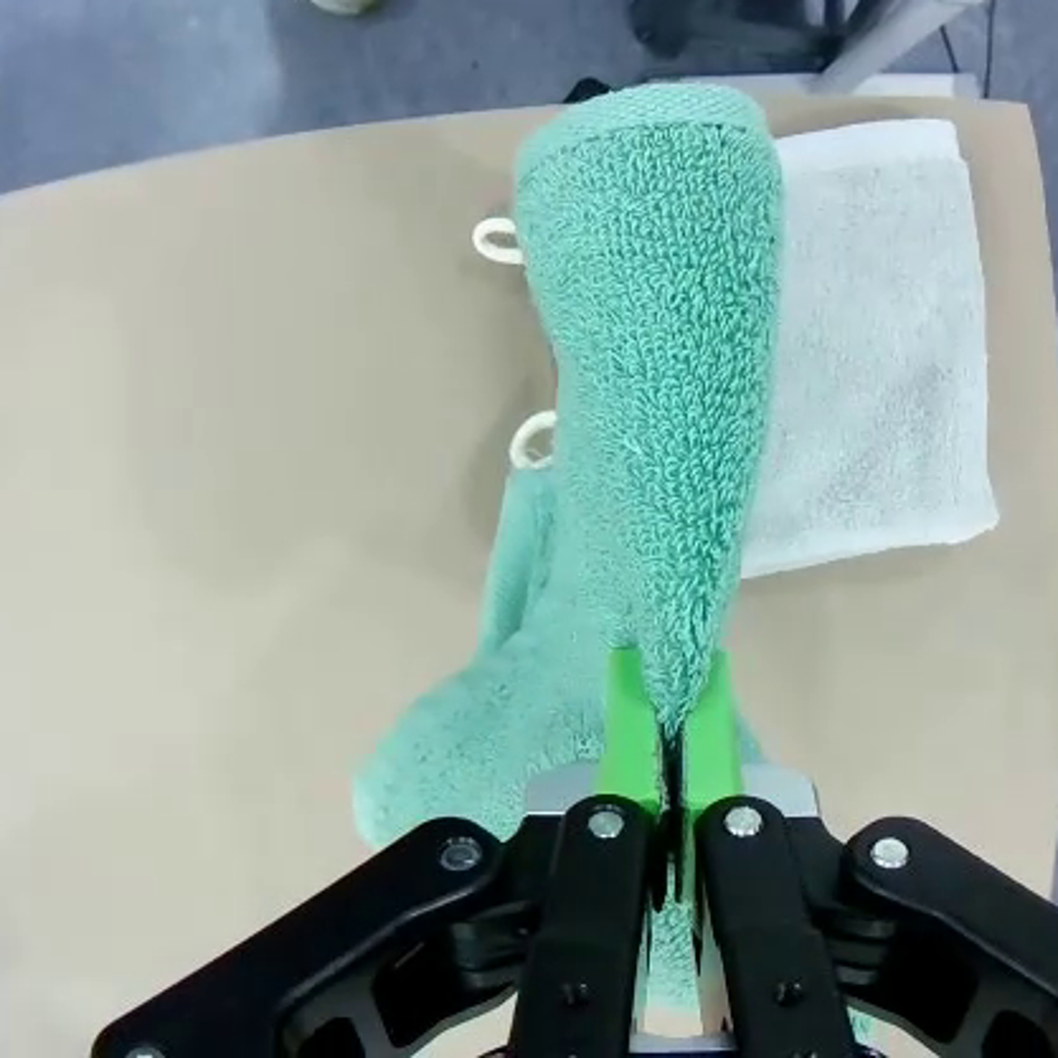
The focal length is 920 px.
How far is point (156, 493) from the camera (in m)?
0.37
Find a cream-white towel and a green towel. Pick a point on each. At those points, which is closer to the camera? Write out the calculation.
Cream-white towel: pixel (874, 468), depth: about 40.1 cm
Green towel: pixel (648, 194), depth: about 13.2 cm
Compare the depths: 13.2 < 40.1
Answer: green towel
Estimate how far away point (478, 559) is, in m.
0.39
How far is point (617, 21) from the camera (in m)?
1.21
